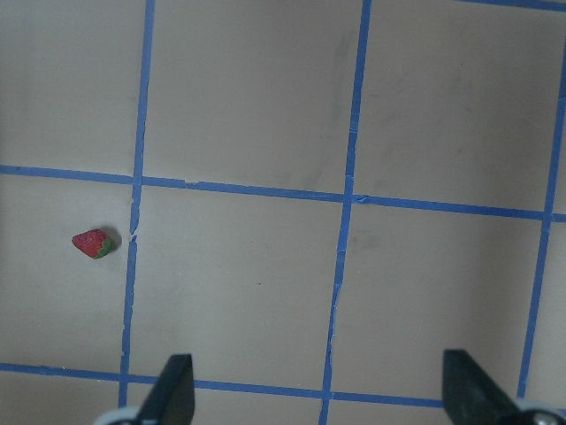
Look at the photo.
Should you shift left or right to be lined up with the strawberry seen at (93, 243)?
left
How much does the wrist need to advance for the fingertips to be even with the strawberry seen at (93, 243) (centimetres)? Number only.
28.7
